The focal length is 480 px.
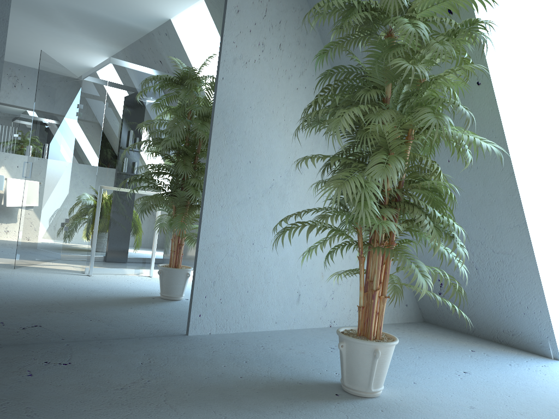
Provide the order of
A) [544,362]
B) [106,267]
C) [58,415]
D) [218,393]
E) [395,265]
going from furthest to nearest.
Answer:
1. [395,265]
2. [544,362]
3. [106,267]
4. [218,393]
5. [58,415]

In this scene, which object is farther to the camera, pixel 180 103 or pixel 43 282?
pixel 180 103

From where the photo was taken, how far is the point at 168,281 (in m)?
2.77

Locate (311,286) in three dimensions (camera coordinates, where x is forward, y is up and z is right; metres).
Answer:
(3.40, -0.54, 0.23)

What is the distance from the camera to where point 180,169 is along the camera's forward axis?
2.78 meters

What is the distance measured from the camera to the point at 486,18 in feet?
8.33

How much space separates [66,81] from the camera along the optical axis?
2.39 meters

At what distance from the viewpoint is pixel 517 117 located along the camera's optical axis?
2773 millimetres

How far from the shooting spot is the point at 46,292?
2.39m

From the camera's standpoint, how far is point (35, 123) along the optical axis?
2.32m

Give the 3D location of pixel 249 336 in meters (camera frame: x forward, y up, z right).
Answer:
(2.98, -0.79, -0.18)

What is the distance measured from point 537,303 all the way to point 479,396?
114 cm

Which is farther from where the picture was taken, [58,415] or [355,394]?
[355,394]

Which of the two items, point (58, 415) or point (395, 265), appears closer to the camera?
point (58, 415)

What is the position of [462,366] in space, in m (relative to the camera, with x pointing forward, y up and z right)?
(2.85, -0.93, 1.08)

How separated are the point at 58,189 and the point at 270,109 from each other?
1370mm

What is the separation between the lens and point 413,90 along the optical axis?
6.95 feet

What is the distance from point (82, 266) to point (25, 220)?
0.36 metres

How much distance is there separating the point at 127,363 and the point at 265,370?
0.65m

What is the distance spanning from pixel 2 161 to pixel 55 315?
795 mm

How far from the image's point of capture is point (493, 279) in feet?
11.0

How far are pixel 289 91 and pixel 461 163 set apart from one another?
3.90 feet

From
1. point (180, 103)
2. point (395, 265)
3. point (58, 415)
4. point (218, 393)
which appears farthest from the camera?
point (395, 265)
